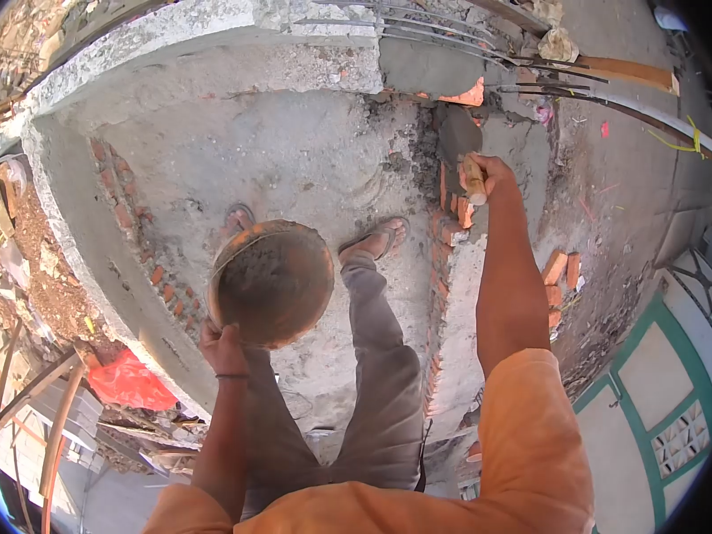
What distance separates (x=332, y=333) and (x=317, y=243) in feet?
2.169

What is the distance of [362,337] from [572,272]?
41.79 inches

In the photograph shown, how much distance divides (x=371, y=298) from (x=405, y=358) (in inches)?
8.56

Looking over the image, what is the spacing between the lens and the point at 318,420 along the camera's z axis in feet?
5.047

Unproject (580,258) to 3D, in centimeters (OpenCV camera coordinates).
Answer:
(110.2, -3.3, 99.6)

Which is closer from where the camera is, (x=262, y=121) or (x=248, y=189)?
(x=262, y=121)

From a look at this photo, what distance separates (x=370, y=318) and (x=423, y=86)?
0.547 metres

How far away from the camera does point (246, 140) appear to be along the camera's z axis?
0.639 m

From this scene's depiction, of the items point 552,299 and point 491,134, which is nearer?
point 491,134

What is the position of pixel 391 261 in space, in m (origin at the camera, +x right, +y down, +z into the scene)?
(0.122, -0.018, 0.937)

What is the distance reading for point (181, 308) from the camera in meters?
0.773

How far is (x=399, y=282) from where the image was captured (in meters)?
0.990

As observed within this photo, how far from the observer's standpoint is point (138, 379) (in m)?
0.640

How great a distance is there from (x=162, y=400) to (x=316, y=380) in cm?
75.7

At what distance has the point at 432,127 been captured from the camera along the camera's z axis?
26.29 inches

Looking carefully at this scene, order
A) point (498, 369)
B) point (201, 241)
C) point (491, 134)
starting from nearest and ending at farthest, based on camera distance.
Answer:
point (498, 369) < point (491, 134) < point (201, 241)

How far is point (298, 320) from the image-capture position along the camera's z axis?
1.879ft

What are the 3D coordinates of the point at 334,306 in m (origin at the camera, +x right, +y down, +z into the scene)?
(-0.080, 0.146, 1.006)

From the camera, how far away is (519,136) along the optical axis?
1.666 ft

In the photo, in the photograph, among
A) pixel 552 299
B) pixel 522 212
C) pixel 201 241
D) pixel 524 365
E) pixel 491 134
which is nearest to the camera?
pixel 524 365

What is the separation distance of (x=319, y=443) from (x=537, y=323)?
1942 millimetres

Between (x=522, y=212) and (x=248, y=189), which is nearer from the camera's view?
(x=522, y=212)

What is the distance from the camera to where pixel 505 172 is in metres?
0.392
